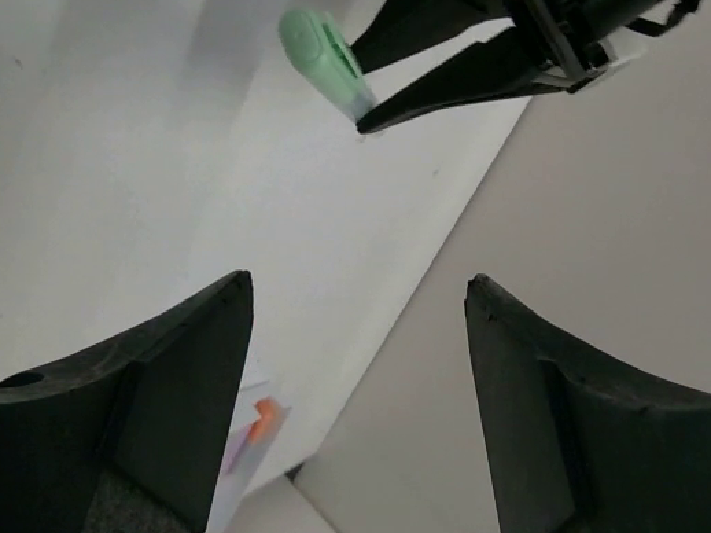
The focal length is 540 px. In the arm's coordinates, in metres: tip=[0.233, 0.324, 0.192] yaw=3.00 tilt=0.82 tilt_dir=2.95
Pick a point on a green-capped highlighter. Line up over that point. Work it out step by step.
Green-capped highlighter: at (316, 47)
Going straight down, the gripper lands at: (48, 21)
Error right in the picture ~ 0.045 m
Error up in the picture ~ 0.024 m, ignoring height (the point only appears below the landing spot because of the viewpoint)
Picture right, in the arm's axes = (cos(yaw), sin(yaw)) = (cos(3.00), sin(3.00)) = (-0.990, 0.141)
Picture up, in the arm's axes = (-sin(yaw), cos(yaw)) = (-0.141, -0.990)
Move = error right * picture right + error up * picture up = 0.045 * (-0.990, 0.141) + 0.024 * (-0.141, -0.990) = (-0.048, -0.017) m
Goal = tip + move = (0.233, 0.324) + (-0.048, -0.017) = (0.185, 0.307) m
Length of the move = sqrt((-0.048)**2 + (-0.017)**2) = 0.051 m
Lined up to begin with (within 0.02 m)? 0.051 >= 0.02, so no
